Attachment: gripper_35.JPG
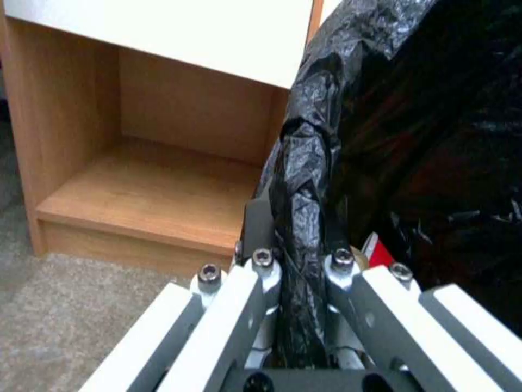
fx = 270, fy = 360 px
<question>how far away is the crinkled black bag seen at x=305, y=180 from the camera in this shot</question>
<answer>Approx. 10.2 cm.</answer>
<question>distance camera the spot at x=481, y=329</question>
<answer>Approx. 6.8 cm.</answer>
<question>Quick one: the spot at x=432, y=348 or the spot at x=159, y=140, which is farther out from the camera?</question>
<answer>The spot at x=159, y=140.</answer>
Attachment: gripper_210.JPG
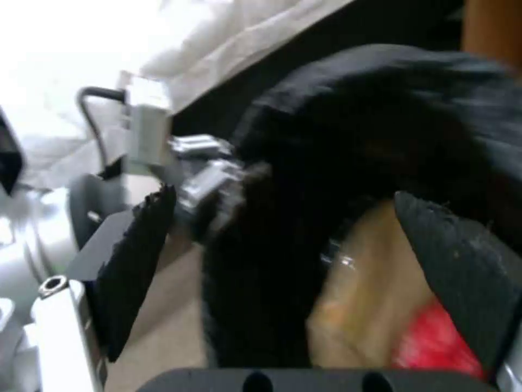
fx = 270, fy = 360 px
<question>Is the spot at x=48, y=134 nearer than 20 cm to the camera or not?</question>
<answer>No.</answer>
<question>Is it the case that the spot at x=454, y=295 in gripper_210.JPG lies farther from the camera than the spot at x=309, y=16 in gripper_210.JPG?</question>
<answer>No.</answer>
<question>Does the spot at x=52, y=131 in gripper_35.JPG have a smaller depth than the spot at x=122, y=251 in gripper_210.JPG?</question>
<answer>No.</answer>
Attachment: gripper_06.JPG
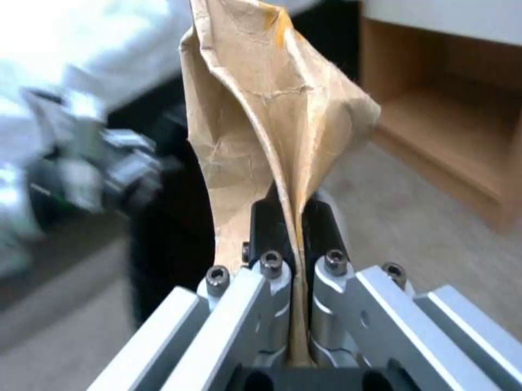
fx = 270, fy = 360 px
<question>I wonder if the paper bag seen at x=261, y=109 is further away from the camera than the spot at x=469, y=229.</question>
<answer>No.</answer>
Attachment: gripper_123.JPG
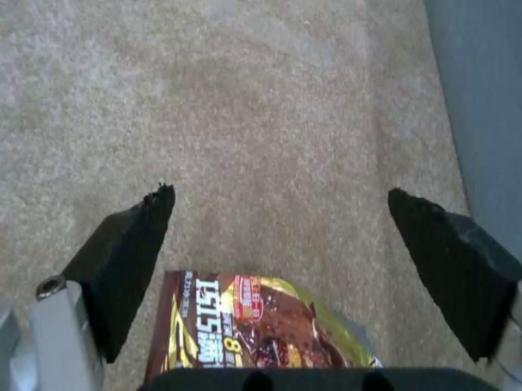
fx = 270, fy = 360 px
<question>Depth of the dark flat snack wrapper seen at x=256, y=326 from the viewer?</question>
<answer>Approx. 18.5 cm.</answer>
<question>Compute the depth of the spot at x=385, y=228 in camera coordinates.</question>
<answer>Approx. 27.6 cm.</answer>
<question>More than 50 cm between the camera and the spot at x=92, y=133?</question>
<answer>No.</answer>
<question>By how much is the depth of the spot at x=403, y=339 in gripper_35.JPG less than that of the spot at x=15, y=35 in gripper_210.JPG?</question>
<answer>30.4 cm.</answer>
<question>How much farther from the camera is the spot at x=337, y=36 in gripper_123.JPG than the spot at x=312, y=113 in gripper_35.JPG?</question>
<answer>28.6 cm.</answer>
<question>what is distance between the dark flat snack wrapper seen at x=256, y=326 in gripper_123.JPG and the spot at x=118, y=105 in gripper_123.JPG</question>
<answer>Approx. 19.7 cm.</answer>
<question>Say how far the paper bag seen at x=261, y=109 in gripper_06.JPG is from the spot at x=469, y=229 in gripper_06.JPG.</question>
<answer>Approx. 60.8 cm.</answer>
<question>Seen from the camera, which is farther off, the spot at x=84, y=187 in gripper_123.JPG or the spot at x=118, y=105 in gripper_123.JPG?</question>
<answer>The spot at x=118, y=105 in gripper_123.JPG.</answer>
